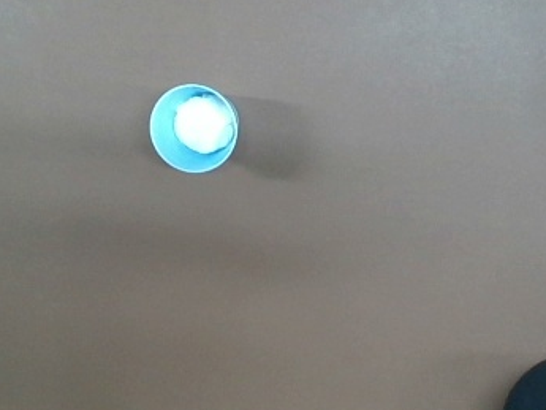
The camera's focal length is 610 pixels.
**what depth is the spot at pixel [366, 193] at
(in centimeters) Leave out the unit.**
60.5

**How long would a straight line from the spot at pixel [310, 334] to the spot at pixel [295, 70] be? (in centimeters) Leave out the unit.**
27.3

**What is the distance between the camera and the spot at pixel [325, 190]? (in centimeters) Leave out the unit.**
61.0

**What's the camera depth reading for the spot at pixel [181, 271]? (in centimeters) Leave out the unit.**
65.1

